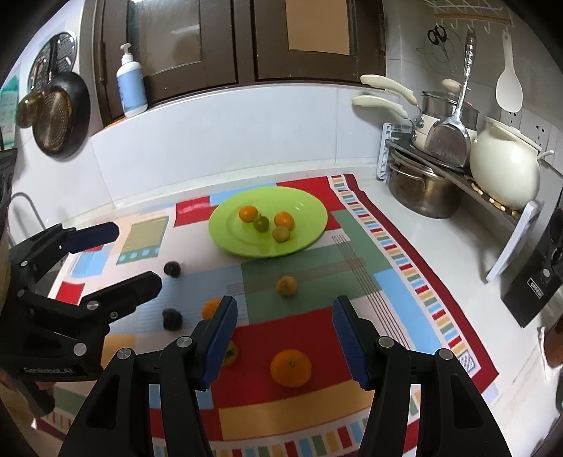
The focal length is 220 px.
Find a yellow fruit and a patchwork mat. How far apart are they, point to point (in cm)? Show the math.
Yellow fruit: at (286, 285), depth ~ 27.1 cm
Patchwork mat: at (302, 414), depth ~ 16.6 cm
Offset in the image plane ~ 11.9 cm
Depth offset = 27.1 - 16.6 = 10.5 cm
Total distance = sqrt(offset in the image plane**2 + depth offset**2) = sqrt(11.9**2 + 10.5**2) = 15.9 cm
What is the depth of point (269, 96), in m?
0.379
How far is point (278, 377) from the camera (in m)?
0.180
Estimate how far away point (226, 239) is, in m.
0.358
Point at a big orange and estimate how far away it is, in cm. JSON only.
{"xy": [290, 368], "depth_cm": 18.0}
